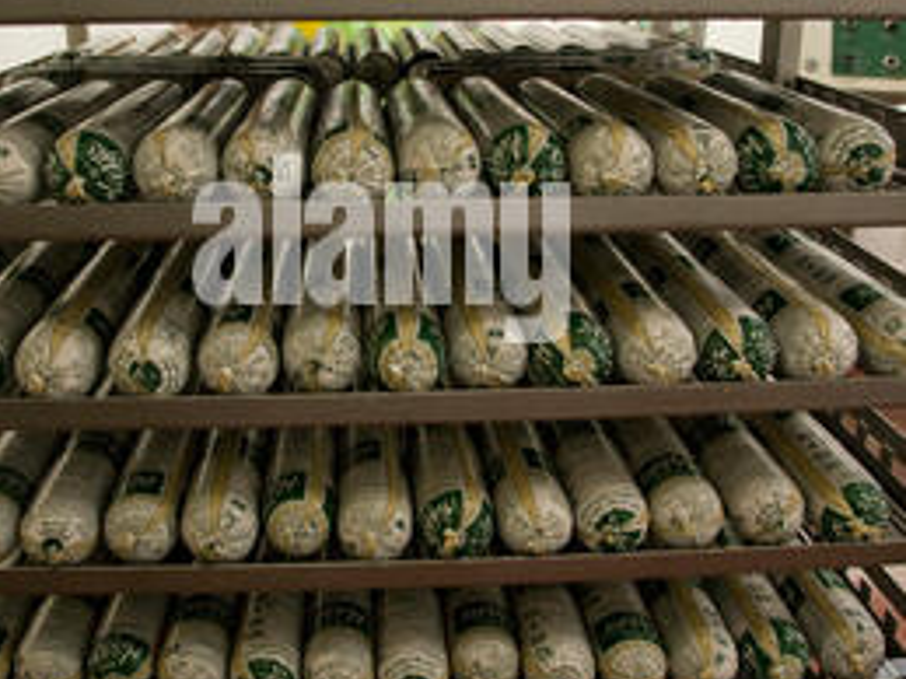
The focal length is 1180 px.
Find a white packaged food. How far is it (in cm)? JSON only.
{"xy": [159, 330], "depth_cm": 114.6}
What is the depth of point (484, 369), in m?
1.137
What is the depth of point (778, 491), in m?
1.204
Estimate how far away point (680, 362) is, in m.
1.137
